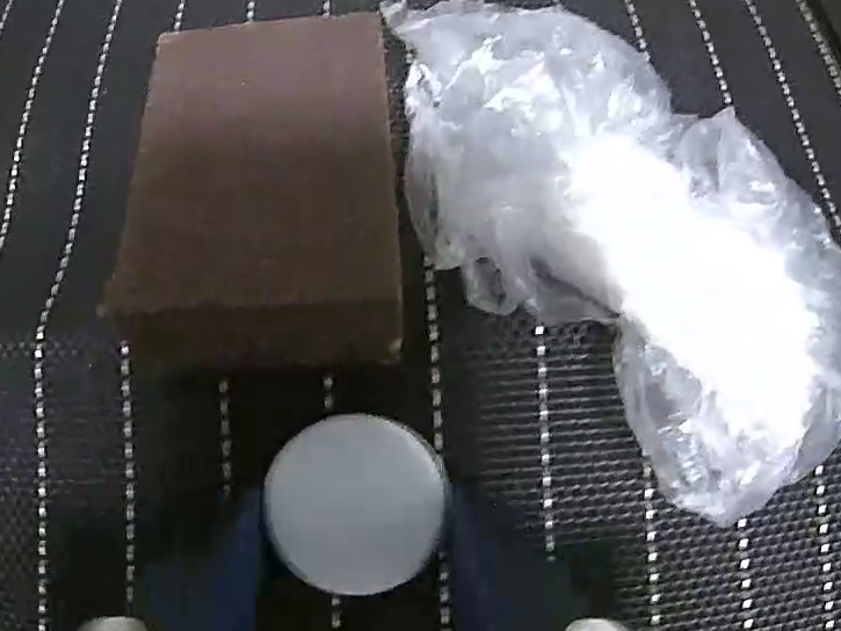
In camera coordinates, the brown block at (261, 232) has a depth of 11.7 cm.
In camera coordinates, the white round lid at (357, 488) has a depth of 11.8 cm.
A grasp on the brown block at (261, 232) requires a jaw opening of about 4.7 cm.
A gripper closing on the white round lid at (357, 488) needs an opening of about 3.1 cm.
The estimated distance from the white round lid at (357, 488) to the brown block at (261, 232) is 4.6 cm.
